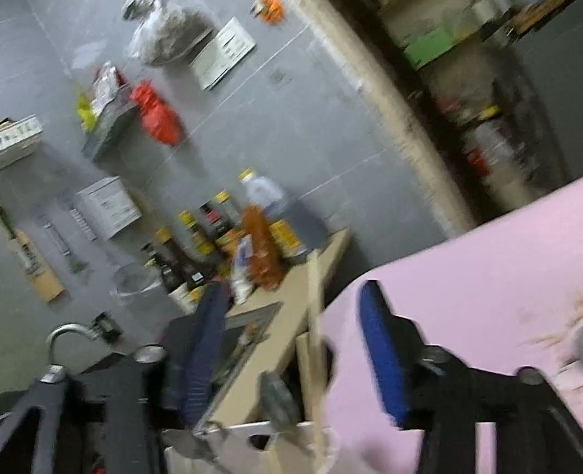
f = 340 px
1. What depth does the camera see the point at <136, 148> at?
955 mm
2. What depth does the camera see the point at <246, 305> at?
812 mm
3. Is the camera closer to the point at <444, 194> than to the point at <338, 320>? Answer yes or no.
No
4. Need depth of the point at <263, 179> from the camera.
755 mm
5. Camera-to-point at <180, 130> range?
819 mm
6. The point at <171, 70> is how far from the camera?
757 mm
